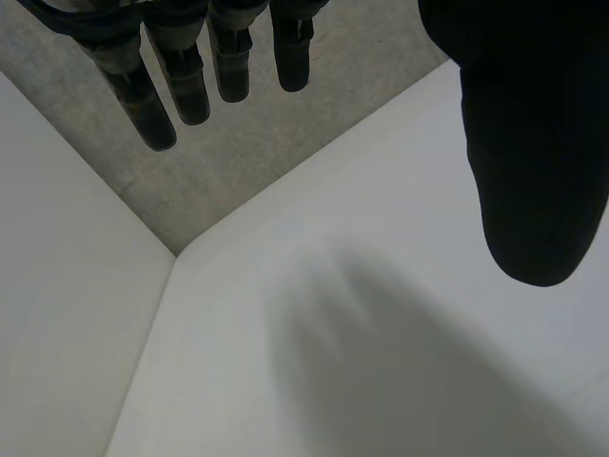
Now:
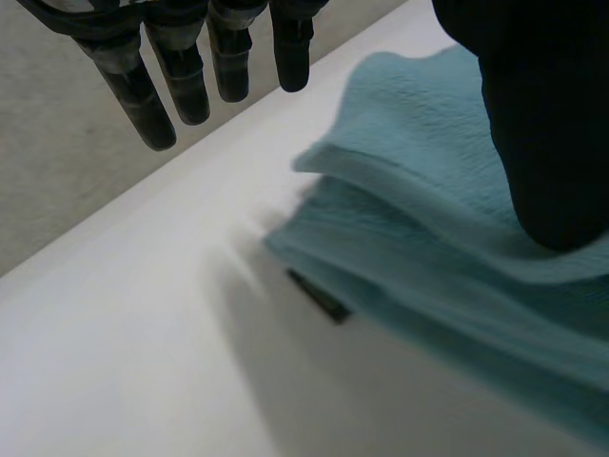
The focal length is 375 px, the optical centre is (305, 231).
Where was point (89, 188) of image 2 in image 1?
[303, 136]
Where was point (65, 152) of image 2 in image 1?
[287, 103]
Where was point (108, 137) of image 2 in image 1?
[323, 88]
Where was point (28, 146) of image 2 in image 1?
[259, 97]
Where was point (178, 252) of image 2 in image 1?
[453, 177]
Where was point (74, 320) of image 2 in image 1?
[356, 234]
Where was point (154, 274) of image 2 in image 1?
[434, 195]
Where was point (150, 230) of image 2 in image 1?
[402, 162]
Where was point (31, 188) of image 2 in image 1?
[258, 136]
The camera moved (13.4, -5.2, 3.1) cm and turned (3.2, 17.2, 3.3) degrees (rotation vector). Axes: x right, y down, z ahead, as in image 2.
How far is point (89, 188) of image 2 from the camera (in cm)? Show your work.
Same point in image 1: (303, 136)
Lens distortion: small
Without the rotation = (303, 136) rotated by (-3.2, -17.2, -3.3) degrees = (182, 158)
Shift in x = 182 − 89 = 93 px
Pixels from centre = 182 − 305 = -123 px
Depth = (focal length × move right − pixels from centre × move ahead) / shift = (375 × 13.4 − (-123) × 3.1) / 93 = (5025 − (-381.3)) / 93 = 5406.3 / 93 = 58.1 cm
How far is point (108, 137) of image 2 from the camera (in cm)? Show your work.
Same point in image 1: (323, 88)
Lens distortion: small
Without the rotation = (323, 88) rotated by (-3.2, -17.2, -3.3) degrees = (201, 110)
Shift in x = 201 − 108 = 93 px
Pixels from centre = 201 − 305 = -104 px
Depth = (focal length × move right − pixels from centre × move ahead) / shift = (375 × 13.4 − (-104) × 3.1) / 93 = (5025 − (-322.4)) / 93 = 5347.4 / 93 = 57.5 cm
